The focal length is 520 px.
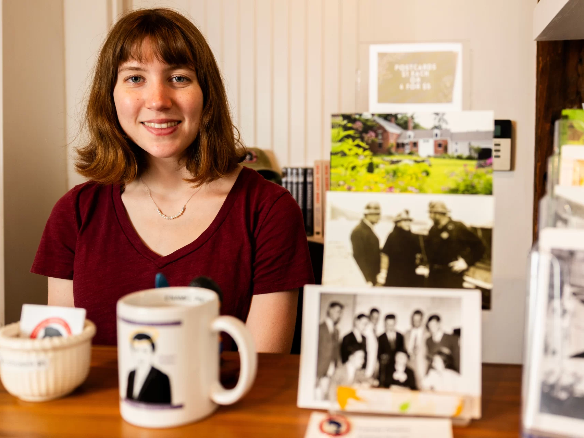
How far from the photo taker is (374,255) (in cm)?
58

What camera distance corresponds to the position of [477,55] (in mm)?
2478

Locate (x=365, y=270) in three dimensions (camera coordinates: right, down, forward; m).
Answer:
(0.08, 0.06, 0.59)

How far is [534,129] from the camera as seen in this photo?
2426mm

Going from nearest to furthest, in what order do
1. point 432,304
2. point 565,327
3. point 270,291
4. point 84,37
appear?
point 565,327 < point 432,304 < point 270,291 < point 84,37

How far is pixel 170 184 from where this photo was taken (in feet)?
4.11

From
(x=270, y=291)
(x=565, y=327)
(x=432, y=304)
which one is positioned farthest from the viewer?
(x=270, y=291)

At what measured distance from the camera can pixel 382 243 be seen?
0.58m

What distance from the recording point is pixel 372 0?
254cm

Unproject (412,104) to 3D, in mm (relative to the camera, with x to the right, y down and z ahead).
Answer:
(137, -129, 584)

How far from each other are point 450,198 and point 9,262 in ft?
5.94

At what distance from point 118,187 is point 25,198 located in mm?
999

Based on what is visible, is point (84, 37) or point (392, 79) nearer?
point (392, 79)

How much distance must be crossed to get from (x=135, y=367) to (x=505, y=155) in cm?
228

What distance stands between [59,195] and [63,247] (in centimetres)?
125

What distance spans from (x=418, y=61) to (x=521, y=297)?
6.60 feet

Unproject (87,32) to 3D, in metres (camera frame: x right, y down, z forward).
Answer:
(-0.94, -0.86, 2.40)

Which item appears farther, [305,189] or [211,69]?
[305,189]

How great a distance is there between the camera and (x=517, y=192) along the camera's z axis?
2.47 meters

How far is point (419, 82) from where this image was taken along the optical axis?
0.58m

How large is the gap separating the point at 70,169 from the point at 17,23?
0.71m

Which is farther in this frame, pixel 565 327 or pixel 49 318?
pixel 49 318

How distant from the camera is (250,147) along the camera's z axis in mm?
2672
